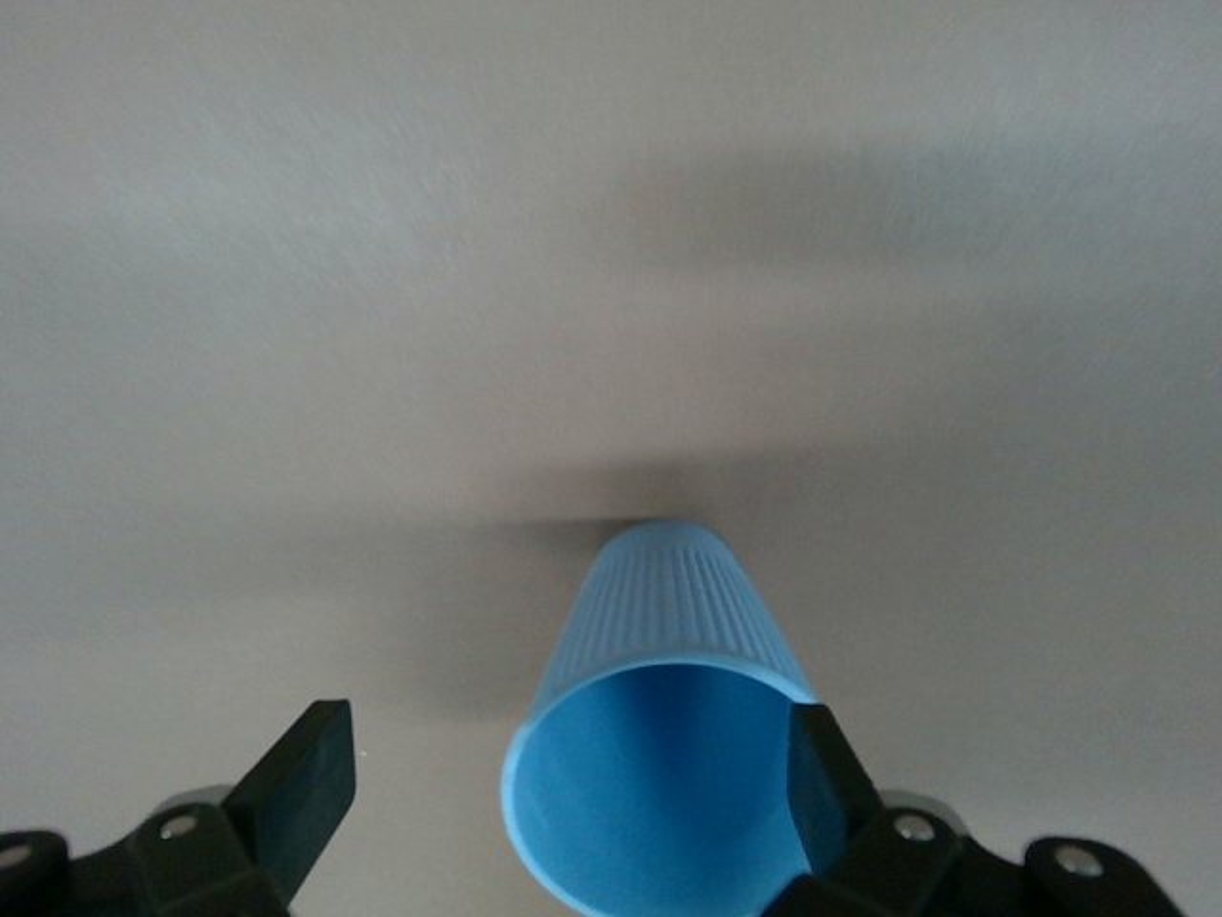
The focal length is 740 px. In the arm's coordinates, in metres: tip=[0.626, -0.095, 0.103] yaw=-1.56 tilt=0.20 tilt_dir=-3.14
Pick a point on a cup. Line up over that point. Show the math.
Cup: at (642, 778)
Spot straight below the gripper: (587, 561)
Gap right in the image ≈ 0.016 m
Gap up in the image ≈ -0.047 m
Image right, in the arm's axes = (cos(yaw), sin(yaw)) = (cos(-1.56), sin(-1.56)) = (0.011, -1.000)
Image up, in the arm's axes = (-sin(yaw), cos(yaw)) = (1.000, 0.011)
Move = gap right × image right + gap up × image up = 0.016 × (0.011, -1.000) + (-0.047) × (1.000, 0.011) = (-0.047, -0.017) m
Target = tip + move = (0.626, -0.095) + (-0.047, -0.017) = (0.579, -0.112) m
Length of the move = √((-0.047)² + (-0.017)²) = 0.050 m
Lined up to begin with (within 0.02 m)? 0.050 ≥ 0.02, so no
